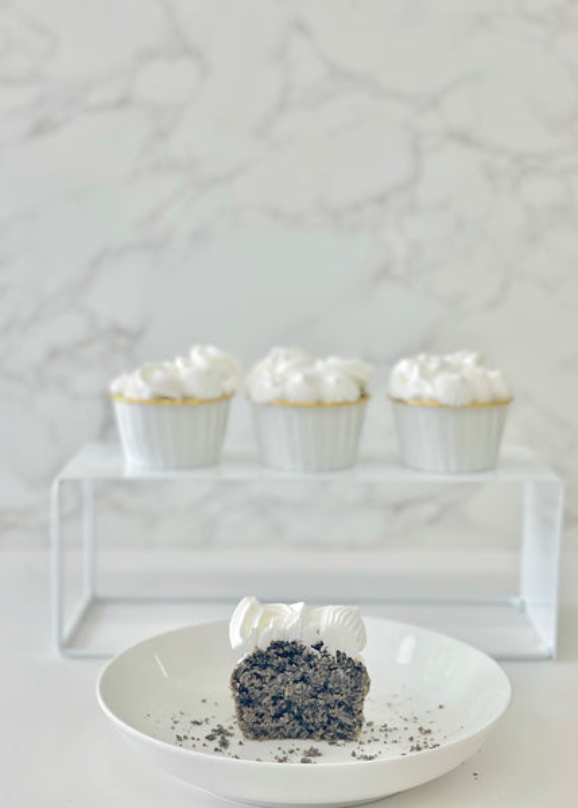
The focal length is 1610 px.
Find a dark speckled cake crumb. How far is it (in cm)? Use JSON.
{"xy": [299, 694], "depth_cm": 76.1}
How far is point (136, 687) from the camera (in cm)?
79.2
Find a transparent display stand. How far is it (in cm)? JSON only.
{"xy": [294, 573], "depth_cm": 103.1}
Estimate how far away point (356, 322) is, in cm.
102.8
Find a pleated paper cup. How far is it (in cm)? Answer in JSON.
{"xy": [171, 431], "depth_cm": 90.3}
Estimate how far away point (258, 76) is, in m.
1.004
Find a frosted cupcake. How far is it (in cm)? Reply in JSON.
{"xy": [175, 410], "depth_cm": 89.7}
